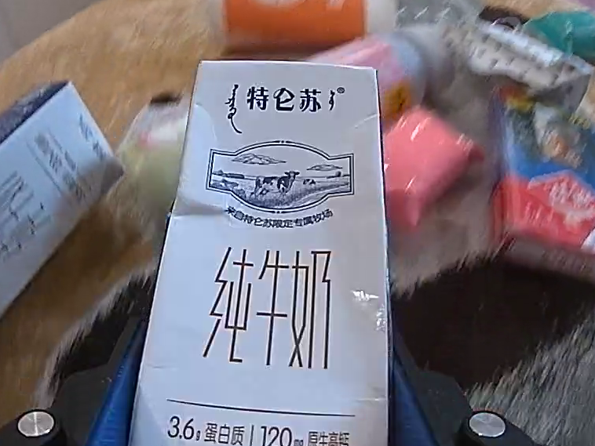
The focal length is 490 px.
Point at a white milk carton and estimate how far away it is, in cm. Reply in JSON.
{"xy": [265, 302], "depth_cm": 10.4}
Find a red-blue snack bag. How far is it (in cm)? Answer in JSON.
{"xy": [555, 184], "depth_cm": 16.7}
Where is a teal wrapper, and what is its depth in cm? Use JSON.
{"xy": [571, 29], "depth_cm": 24.1}
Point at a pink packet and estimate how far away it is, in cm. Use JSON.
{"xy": [420, 168], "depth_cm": 19.1}
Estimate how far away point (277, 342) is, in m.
0.099
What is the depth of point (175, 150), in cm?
18.9
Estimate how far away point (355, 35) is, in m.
0.270
